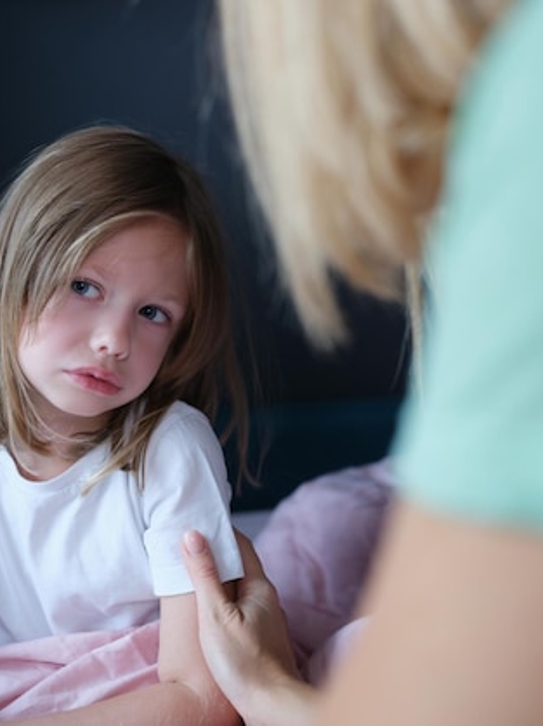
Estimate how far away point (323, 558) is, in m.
1.56
